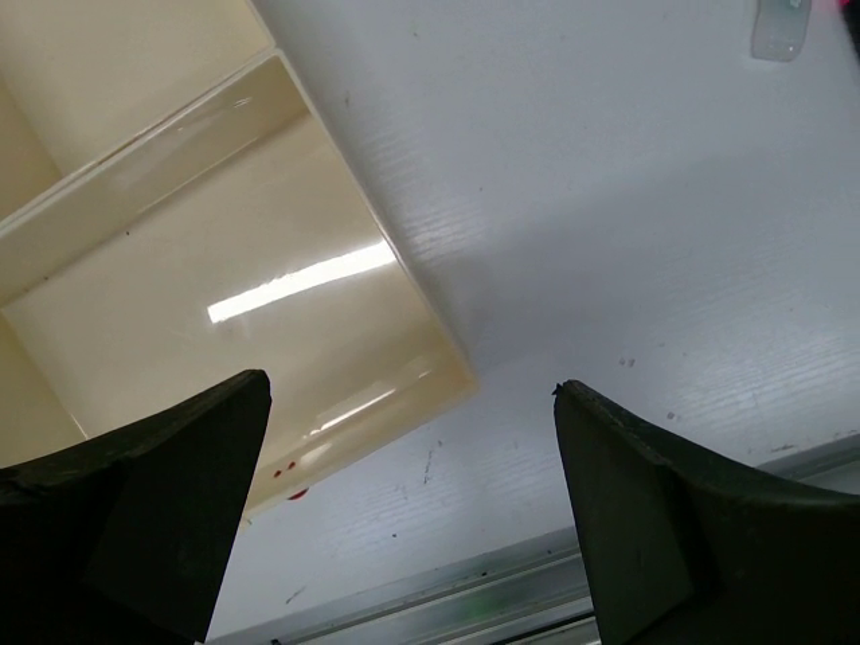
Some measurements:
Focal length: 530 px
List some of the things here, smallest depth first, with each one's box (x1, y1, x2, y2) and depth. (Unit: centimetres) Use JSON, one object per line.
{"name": "clear plastic object", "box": [752, 0, 812, 62], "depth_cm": 27.4}
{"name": "beige plastic tray", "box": [0, 51, 474, 513], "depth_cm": 29.2}

